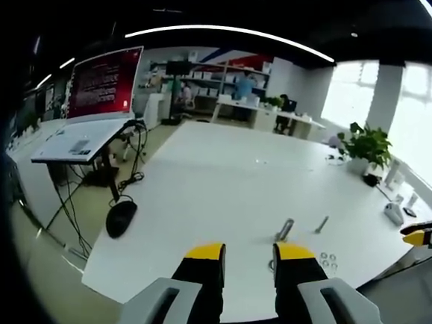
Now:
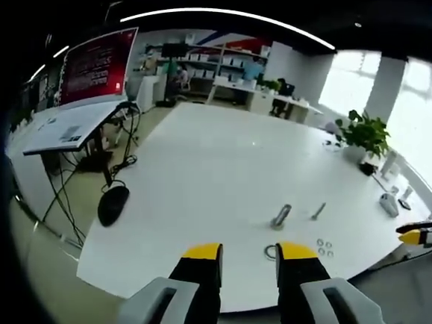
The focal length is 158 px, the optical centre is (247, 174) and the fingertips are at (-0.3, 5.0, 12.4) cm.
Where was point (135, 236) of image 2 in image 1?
[142, 248]
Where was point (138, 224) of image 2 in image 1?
[145, 237]
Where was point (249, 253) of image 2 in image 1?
[251, 266]
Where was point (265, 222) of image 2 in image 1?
[269, 237]
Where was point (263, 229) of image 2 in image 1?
[266, 243]
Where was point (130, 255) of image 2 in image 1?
[136, 266]
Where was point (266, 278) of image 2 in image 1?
[268, 290]
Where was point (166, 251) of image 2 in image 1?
[171, 262]
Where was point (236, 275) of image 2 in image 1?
[238, 287]
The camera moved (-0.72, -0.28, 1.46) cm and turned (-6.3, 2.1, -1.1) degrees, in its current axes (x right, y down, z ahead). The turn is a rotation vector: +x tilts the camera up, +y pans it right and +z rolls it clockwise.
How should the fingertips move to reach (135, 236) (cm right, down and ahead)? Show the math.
In image 1: (142, 248)
Lens distortion: too large to triangulate
Depth ≈ 23.7 cm
Right of the camera ≈ -22.1 cm
Down from the camera ≈ 12.2 cm
Offset = (right, down, depth) − fingertips = (-22.1, 12.2, 23.7) − (-0.3, 5.0, 12.4) = (-21.8, 7.2, 11.3) cm
If I closed now, would that point be between the fingertips? no
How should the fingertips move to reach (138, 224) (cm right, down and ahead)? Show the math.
In image 1: (145, 237)
Lens distortion: too large to triangulate
Depth ≈ 25.9 cm
Right of the camera ≈ -22.6 cm
Down from the camera ≈ 10.4 cm
Offset = (right, down, depth) − fingertips = (-22.6, 10.4, 25.9) − (-0.3, 5.0, 12.4) = (-22.3, 5.4, 13.5) cm
If I closed now, would that point be between the fingertips? no
